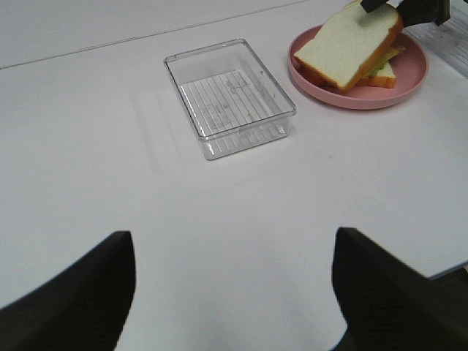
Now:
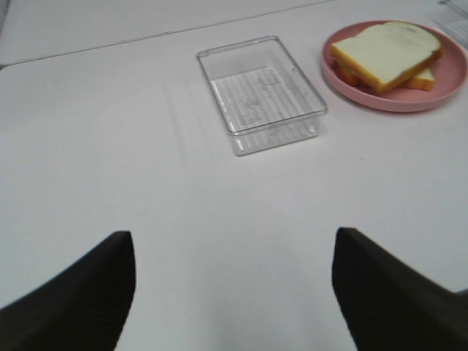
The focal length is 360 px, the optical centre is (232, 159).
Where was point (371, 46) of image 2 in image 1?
[334, 46]
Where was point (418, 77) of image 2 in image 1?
[380, 74]
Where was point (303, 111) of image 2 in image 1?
[272, 113]
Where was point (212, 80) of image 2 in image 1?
[180, 85]
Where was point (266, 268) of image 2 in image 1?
[242, 270]
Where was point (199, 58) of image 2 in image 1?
[167, 63]
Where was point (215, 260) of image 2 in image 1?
[191, 267]
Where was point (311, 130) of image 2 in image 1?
[280, 131]
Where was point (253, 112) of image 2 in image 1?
[223, 115]
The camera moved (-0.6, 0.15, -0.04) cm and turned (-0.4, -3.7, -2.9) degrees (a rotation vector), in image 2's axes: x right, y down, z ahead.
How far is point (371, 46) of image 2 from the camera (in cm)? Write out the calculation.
In image 1: (334, 46)
Lens distortion: small
Without the rotation = (334, 46) rotated by (0.4, 3.7, 2.9) degrees = (366, 47)
Parallax in x = 366 − 371 = -5 px, too small to triangulate
Depth ≈ 53.7 cm
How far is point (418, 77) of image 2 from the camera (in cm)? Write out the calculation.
In image 1: (380, 74)
Lens distortion: small
Without the rotation = (380, 74) rotated by (0.4, 3.7, 2.9) degrees = (413, 77)
Parallax in x = 413 − 418 = -5 px, too small to triangulate
Depth ≈ 52.2 cm
